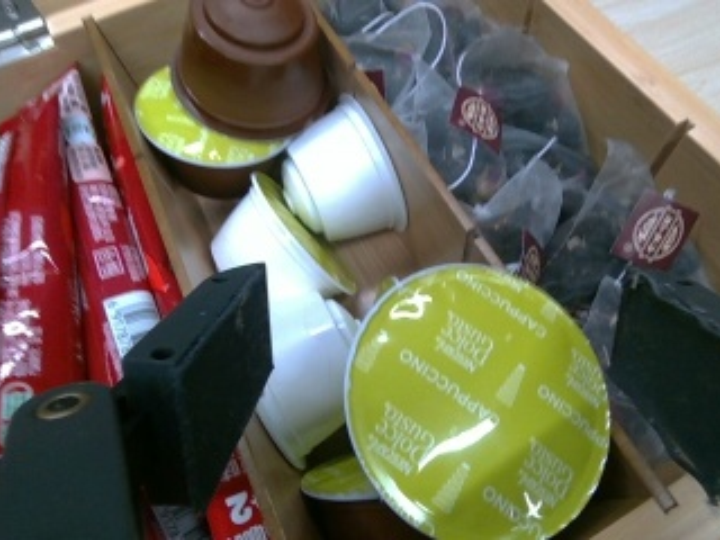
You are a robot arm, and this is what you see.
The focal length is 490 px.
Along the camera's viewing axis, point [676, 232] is 13 cm out.
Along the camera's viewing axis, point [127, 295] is 13 cm out.
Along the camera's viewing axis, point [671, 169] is 14 cm out.
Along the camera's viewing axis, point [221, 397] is 8 cm out.
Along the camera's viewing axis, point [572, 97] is 15 cm out.
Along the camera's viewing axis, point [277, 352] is 13 cm out.
